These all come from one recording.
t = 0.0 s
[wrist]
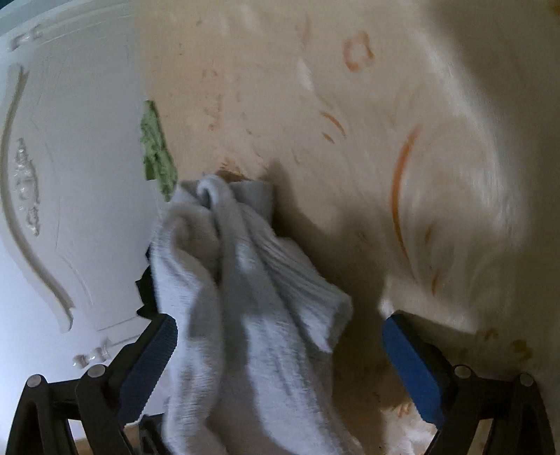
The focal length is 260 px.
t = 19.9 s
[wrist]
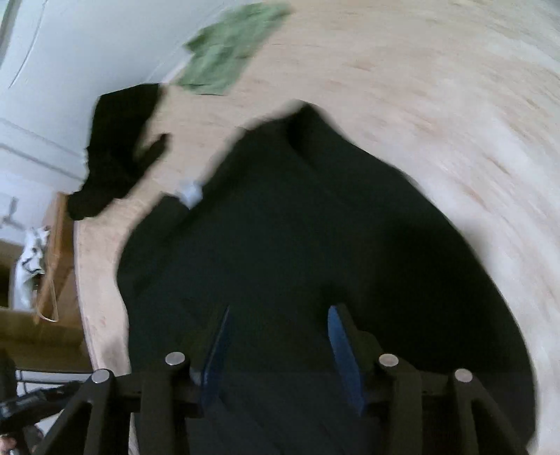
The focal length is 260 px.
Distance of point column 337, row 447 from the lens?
18.4 cm
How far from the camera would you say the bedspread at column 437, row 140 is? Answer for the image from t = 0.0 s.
7.4 cm
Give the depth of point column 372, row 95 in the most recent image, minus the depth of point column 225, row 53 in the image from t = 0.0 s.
7.9 cm
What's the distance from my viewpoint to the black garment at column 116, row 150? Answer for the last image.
44.5 cm
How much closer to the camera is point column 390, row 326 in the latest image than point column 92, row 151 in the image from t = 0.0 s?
45.9 cm
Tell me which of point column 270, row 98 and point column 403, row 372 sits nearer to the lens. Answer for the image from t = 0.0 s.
Point column 403, row 372
